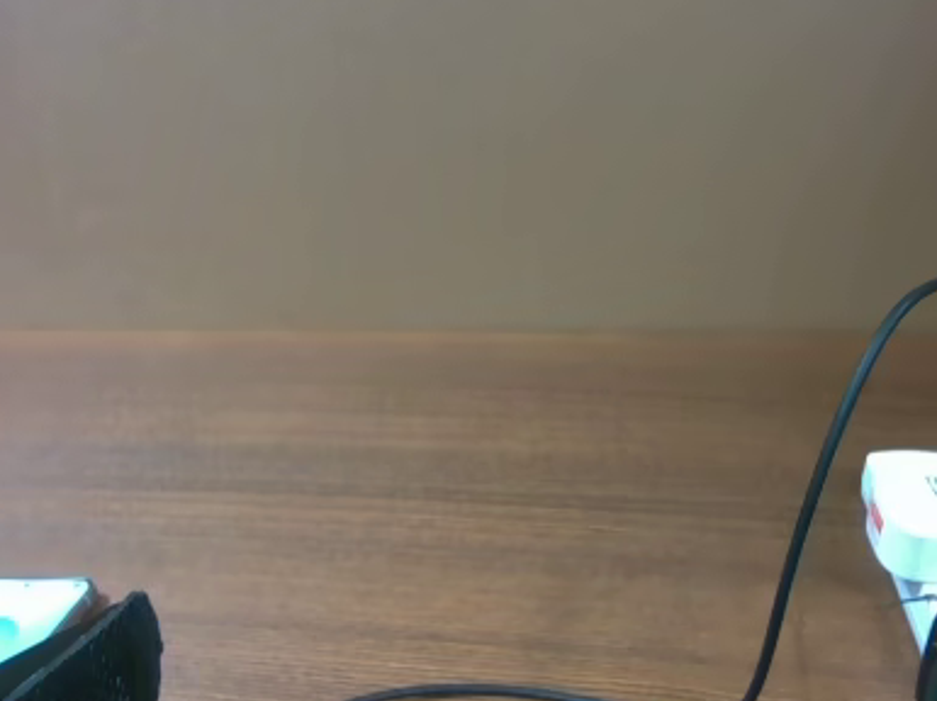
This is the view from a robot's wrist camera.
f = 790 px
[request] Measured only along the gripper's pointing direction, how far away from the fingertips is the phone @ (1, 614)? Measure in m. A rough figure will do.
[reply] Counting only the direction the gripper points, the phone @ (1, 614) is ahead of the jaw tips by 0.20 m.
[request] Looking at the gripper, is the phone @ (1, 614) off to its left or its right?
[reply] The lateral correction needed for the phone @ (1, 614) is to the left.
